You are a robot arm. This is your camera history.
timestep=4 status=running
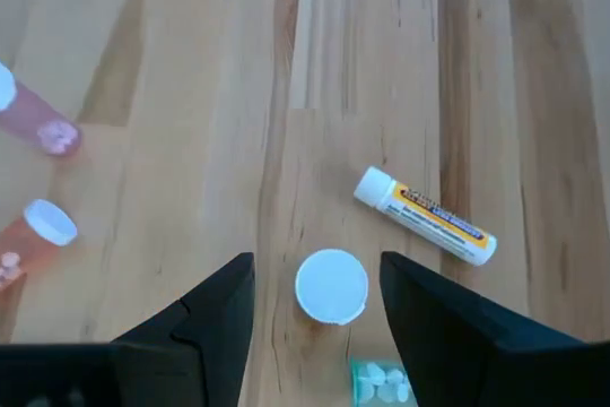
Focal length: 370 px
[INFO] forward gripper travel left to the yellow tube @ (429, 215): 7.0 centimetres
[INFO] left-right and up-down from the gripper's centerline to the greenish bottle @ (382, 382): right 3.4 centimetres, then down 8.6 centimetres
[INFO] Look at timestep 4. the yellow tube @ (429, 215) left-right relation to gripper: right
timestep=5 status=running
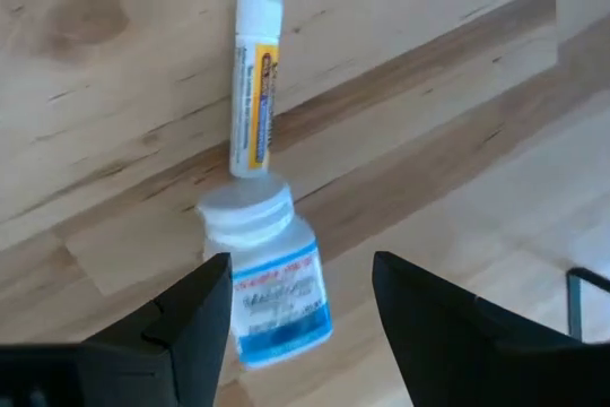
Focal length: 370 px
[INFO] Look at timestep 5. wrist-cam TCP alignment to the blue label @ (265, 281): left 1.4 centimetres, then down 2.7 centimetres
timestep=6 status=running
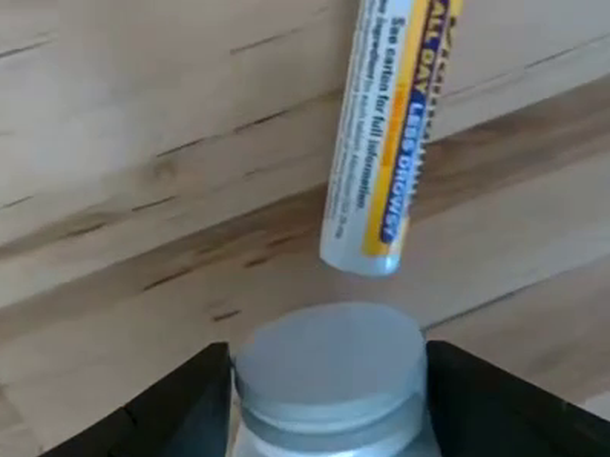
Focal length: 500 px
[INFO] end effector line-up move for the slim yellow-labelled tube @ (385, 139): right 0.7 centimetres, then up 4.7 centimetres
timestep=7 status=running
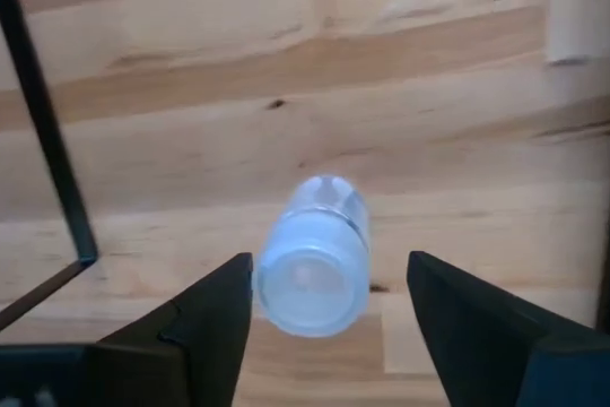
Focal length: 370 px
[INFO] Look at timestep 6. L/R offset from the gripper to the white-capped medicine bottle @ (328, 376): left 0.3 centimetres
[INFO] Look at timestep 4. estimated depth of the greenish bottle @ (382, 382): 17.4 centimetres
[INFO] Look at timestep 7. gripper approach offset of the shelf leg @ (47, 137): 6.9 centimetres
